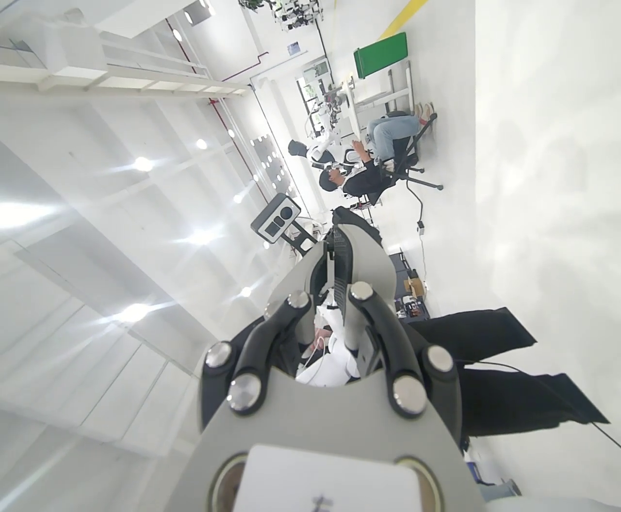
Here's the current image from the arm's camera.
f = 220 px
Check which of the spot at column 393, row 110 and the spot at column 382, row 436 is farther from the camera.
The spot at column 393, row 110.

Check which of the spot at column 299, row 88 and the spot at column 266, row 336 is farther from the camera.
The spot at column 299, row 88.

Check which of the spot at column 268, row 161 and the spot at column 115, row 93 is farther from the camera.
The spot at column 268, row 161.

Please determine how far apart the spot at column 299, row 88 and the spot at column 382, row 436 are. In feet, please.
23.1 ft.

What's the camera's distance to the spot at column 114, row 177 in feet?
12.9 ft.

